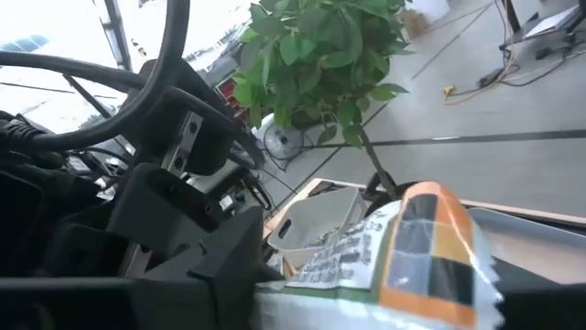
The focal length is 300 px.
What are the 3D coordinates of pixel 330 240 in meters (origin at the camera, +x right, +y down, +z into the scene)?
(0.063, 0.130, 0.527)

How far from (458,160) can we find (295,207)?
6.295 ft

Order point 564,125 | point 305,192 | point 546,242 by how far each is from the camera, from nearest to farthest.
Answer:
1. point 546,242
2. point 305,192
3. point 564,125

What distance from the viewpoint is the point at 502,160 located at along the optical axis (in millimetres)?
1922

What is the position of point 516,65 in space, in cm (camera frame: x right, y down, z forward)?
(205.6, -93.9, 272.4)

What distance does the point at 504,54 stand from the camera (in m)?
3.027

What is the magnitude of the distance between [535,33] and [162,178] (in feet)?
12.058

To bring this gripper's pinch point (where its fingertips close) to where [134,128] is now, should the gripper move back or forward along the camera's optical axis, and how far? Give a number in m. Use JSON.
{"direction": "forward", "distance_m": 0.023}

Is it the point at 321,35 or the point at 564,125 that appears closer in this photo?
the point at 321,35

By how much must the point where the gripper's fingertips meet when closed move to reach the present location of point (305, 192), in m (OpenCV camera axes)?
(0.023, 0.058, 0.808)

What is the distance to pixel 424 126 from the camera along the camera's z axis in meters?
2.887

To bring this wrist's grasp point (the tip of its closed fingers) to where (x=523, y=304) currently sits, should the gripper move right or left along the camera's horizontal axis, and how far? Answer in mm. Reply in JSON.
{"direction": "right", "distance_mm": 27}

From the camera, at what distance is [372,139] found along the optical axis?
3.363 metres

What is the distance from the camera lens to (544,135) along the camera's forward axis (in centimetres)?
187.6

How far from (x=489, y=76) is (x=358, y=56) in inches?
128.65

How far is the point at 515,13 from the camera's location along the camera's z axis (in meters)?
3.165

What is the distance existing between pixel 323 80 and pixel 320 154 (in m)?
3.520

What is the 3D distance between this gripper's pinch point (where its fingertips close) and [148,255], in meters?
0.076

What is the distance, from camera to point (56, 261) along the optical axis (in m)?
0.108

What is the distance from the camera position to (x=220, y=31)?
4.079 meters

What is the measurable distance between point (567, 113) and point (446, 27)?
3.506 metres

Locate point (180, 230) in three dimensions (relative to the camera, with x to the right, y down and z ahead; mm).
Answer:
(-44, 25, 115)

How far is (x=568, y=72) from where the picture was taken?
2220mm

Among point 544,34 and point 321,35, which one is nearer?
point 321,35

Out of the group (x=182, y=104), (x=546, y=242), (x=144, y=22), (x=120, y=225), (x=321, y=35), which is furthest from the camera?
(x=144, y=22)

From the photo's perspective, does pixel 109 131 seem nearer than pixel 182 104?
Yes

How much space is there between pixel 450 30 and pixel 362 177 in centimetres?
327.8
